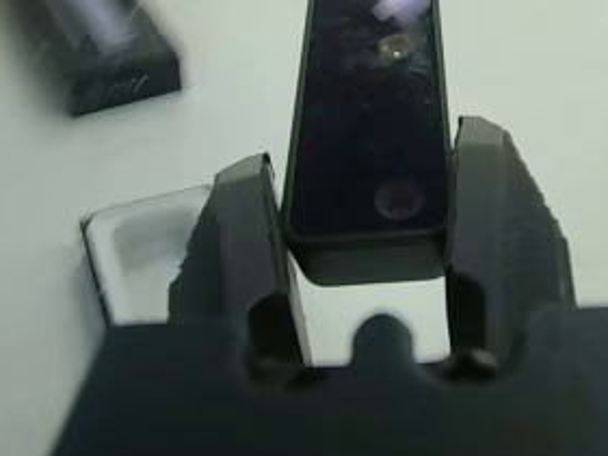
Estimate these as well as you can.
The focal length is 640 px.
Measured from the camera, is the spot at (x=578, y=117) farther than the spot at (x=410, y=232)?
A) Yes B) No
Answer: A
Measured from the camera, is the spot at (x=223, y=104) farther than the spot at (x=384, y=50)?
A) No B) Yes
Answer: B
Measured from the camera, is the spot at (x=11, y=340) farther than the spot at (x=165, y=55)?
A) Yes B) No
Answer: B
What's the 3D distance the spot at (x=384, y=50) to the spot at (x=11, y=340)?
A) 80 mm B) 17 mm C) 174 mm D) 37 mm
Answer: C
